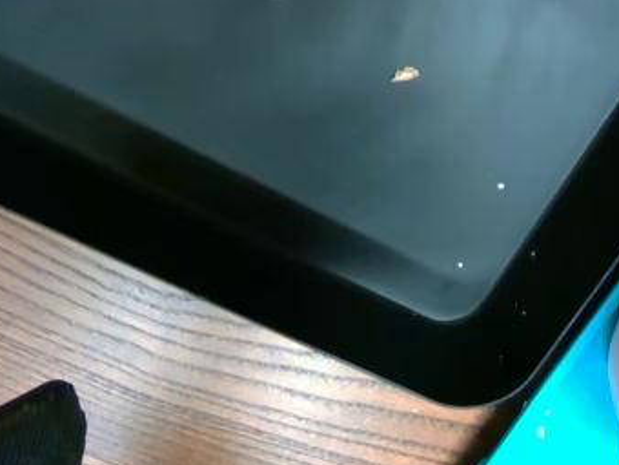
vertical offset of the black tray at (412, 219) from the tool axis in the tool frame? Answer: Down by 3.0cm
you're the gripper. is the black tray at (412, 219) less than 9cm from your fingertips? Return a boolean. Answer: False
